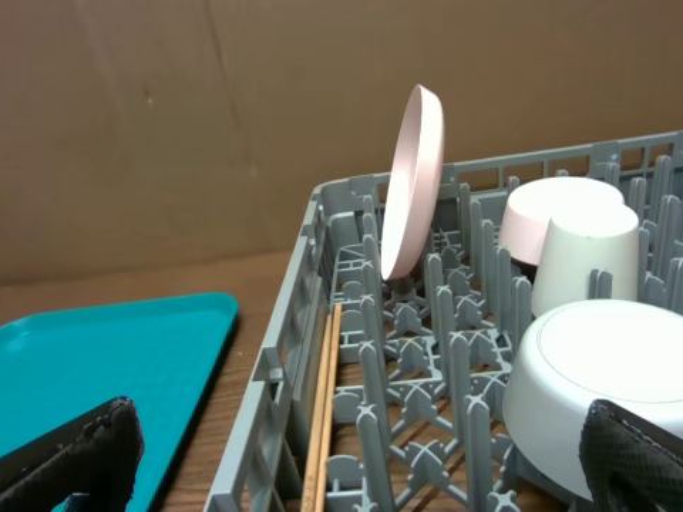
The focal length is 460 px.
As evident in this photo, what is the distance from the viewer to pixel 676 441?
7.1cm

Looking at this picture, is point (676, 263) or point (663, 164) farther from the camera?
point (663, 164)

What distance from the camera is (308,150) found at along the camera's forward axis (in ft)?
1.933

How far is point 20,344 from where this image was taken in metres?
0.530

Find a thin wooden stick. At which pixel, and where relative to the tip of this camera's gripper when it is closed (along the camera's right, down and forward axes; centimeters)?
[319, 410], offset (-1.8, 7.1, 22.2)

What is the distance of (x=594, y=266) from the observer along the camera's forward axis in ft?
0.997

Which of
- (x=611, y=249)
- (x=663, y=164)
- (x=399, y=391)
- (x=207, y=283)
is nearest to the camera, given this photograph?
(x=611, y=249)

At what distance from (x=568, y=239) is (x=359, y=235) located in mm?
292

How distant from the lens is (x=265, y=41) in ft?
1.762

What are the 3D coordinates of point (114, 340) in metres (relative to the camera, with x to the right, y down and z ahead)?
(-0.243, 0.091, 0.504)

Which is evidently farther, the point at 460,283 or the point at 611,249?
the point at 460,283

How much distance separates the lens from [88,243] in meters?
0.671

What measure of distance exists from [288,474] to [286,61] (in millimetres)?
456

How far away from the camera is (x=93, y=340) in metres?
0.512

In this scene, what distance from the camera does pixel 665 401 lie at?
18.9 centimetres

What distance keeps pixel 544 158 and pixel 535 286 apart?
22.8cm

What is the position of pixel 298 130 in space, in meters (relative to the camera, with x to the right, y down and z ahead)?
(-0.053, -0.157, 0.579)

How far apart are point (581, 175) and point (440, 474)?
41.4 cm
